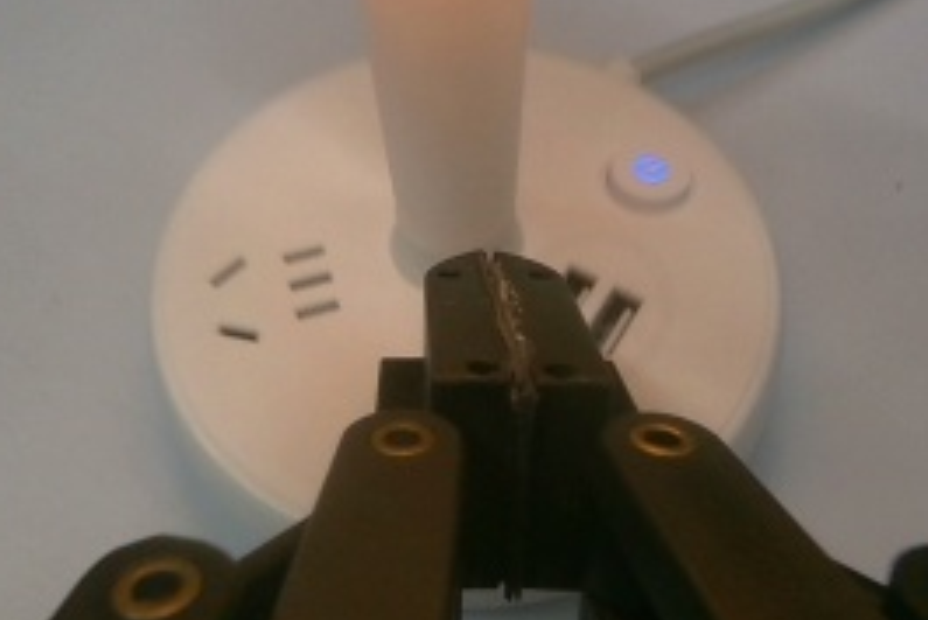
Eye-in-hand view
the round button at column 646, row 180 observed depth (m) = 0.145
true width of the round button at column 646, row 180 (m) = 0.016
